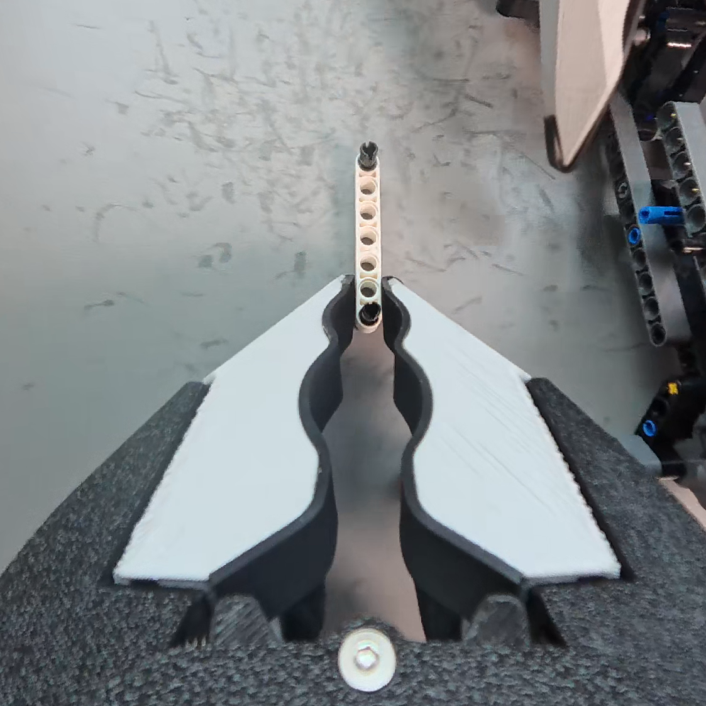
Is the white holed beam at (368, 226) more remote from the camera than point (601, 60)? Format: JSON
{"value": true}
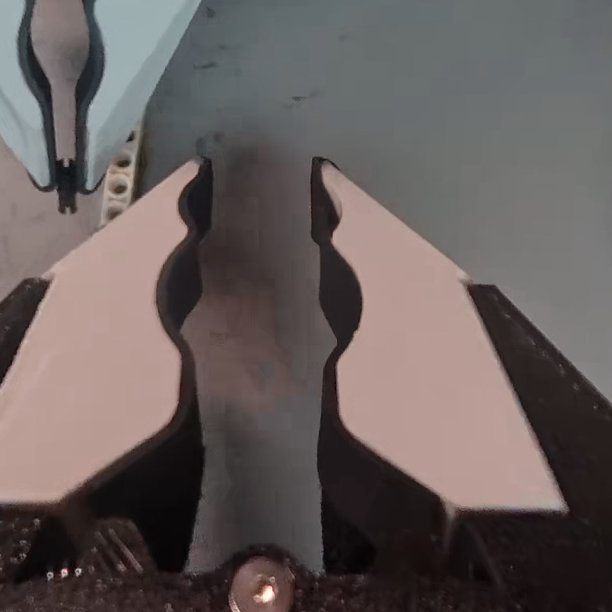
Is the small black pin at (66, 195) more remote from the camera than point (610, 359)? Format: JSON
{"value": false}
